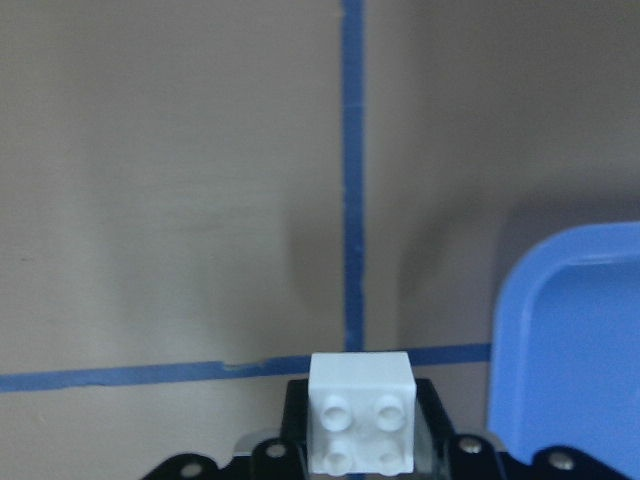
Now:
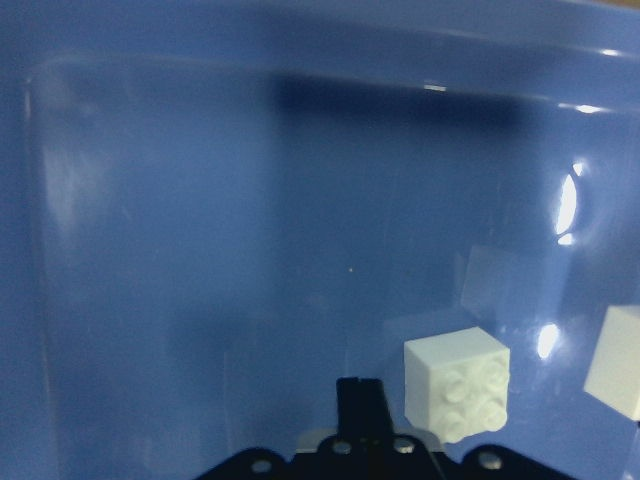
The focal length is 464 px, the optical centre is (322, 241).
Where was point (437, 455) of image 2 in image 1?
on the gripper
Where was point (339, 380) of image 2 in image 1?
on the gripper
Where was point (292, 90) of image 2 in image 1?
out of view
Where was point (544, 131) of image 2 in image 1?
out of view
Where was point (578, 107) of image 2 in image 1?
out of view
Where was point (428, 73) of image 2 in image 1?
out of view
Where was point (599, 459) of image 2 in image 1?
out of view
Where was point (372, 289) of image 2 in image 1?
out of view
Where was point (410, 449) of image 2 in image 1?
on the gripper
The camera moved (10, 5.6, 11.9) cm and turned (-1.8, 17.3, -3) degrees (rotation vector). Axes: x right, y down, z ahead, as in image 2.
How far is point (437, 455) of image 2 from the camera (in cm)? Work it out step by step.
Same point in image 1: it moves with the camera, so can't triangulate
Depth by eye ≈ 11.6 cm
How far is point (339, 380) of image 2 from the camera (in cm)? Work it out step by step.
Same point in image 1: it moves with the camera, so can't triangulate
Depth by eye ≈ 15.5 cm
